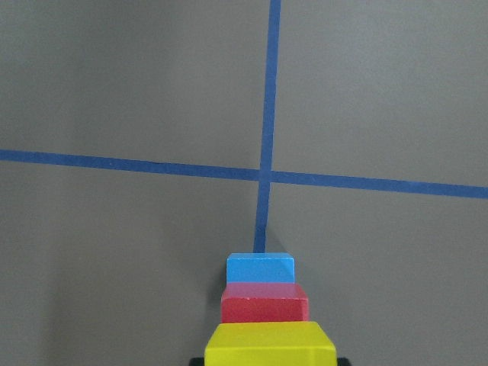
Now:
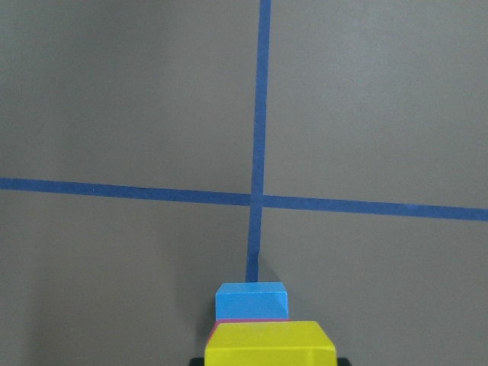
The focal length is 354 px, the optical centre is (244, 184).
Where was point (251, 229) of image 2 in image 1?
[259, 203]
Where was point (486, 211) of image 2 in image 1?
[485, 189]
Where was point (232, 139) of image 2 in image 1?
[242, 117]
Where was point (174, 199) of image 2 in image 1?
[186, 173]
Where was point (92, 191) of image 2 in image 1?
[109, 165]
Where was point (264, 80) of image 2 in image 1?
[275, 60]
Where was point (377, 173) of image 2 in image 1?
[382, 151]
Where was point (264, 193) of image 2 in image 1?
[272, 169]
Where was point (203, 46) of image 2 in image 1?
[215, 27]
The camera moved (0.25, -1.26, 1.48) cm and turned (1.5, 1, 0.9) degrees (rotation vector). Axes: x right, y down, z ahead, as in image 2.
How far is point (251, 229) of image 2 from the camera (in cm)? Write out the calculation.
Same point in image 1: (259, 203)
Lens distortion: small
With the camera's turn undone = (259, 203) rotated by (-1.5, -1, -0.9) degrees = (253, 212)
Parallax in y = 212 - 229 = -17 px
Pixels from centre = 212 - 184 = 28 px
Depth = (focal length * move down - pixels from centre * move ahead) / parallax = (354 * (-1.26) - 28 * 1.48) / (-17) = (-446.04 - 41.44) / (-17) = -487.48 / (-17) = 28.7 cm
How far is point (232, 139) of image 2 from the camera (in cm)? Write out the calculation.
Same point in image 1: (242, 117)
Lens distortion: small
With the camera's turn undone = (242, 117) rotated by (-1.5, -1, -0.9) degrees = (235, 127)
Parallax in y = 127 - 139 = -12 px
Pixels from centre = 127 - 184 = -57 px
Depth = (focal length * move down - pixels from centre * move ahead) / parallax = (354 * (-1.26) - (-57) * 1.48) / (-12) = (-446.04 - (-84.36)) / (-12) = -361.68 / (-12) = 30.1 cm
